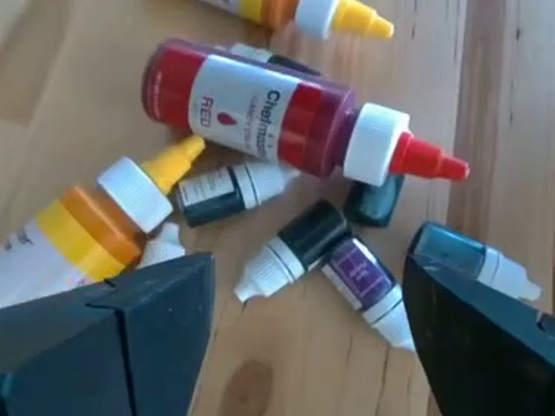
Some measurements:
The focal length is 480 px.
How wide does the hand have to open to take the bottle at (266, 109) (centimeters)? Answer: ~3.1 centimeters.
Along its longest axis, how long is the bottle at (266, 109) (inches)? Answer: ~4.7 inches.
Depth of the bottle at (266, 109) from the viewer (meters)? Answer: ~0.166 meters.
